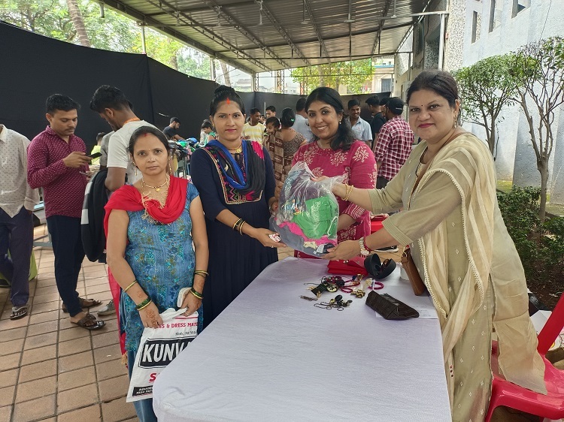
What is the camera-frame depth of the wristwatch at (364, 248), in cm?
165.0
